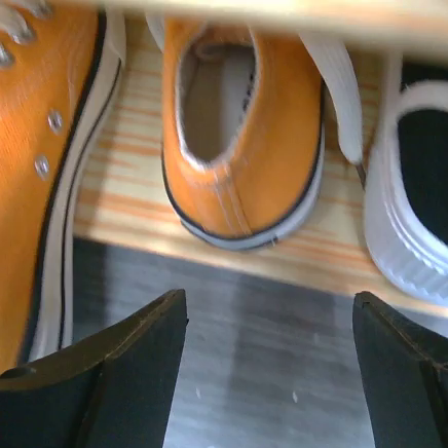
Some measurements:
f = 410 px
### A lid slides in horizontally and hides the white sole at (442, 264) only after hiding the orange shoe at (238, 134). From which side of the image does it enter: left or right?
left

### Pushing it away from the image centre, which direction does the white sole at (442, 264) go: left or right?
right

